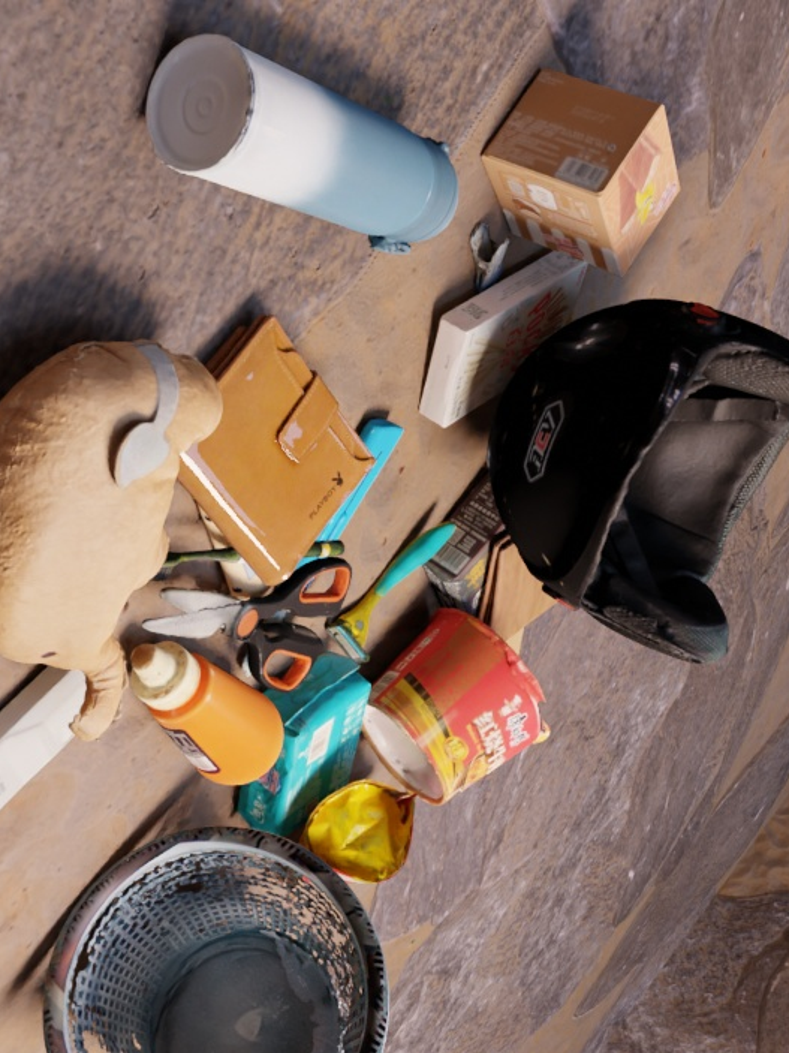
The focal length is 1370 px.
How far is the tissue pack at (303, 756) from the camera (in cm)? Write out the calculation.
Opposite edges: (330, 652), (279, 835)
Actual size across the line of sight ≈ 14.2 cm
Apparent size = sqrt((330 - 279)^2 + (835 - 652)^2) = 190 px
Depth = focal length * actual size / apparent size = 1370 * 14.2 / 190 = 102.4 cm
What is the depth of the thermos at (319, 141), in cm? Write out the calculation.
Opposite edges: (152, 78), (447, 226)
Actual size across the line of sight ≈ 17.3 cm
Apparent size = sqrt((447 - 152)^2 + (226 - 78)^2) = 330 px
Depth = focal length * actual size / apparent size = 1370 * 17.3 / 330 = 71.8 cm
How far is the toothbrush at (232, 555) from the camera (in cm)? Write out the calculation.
Opposite edges: (162, 564), (342, 544)
Actual size across the line of sight ≈ 11.2 cm
Apparent size = sqrt((342 - 162)^2 + (564 - 544)^2) = 181 px
Depth = focal length * actual size / apparent size = 1370 * 11.2 / 181 = 84.8 cm
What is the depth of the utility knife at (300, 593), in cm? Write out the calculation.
Opposite edges: (402, 428), (244, 671)
Actual size across the line of sight ≈ 19.9 cm
Apparent size = sqrt((402 - 244)^2 + (671 - 428)^2) = 290 px
Depth = focal length * actual size / apparent size = 1370 * 19.9 / 290 = 94.0 cm
